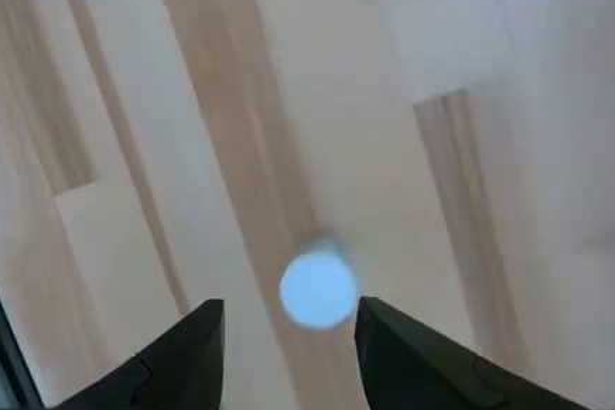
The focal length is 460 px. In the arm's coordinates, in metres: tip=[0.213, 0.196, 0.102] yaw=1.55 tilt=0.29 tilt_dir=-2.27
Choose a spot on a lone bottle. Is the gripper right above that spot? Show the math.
Lone bottle: pixel (318, 289)
Where the gripper would land: (312, 270)
Offset right in the picture ≈ 0.002 m
Offset up in the picture ≈ -0.006 m
Picture right, in the arm's axes = (cos(yaw), sin(yaw)) = (cos(1.55), sin(1.55)) = (0.021, 1.000)
Picture up, in the arm's axes = (-sin(yaw), cos(yaw)) = (-1.000, 0.021)
Move = offset right · picture right + offset up · picture up = 0.002 · (0.021, 1.000) + (-0.006) · (-1.000, 0.021) = (0.006, 0.002) m
Goal = tip + move = (0.213, 0.196) + (0.006, 0.002) = (0.219, 0.198) m
Distance to move = √(0.006² + 0.002²) = 0.006 m
Lined up (within 0.02 m)? 0.006 < 0.02, so yes
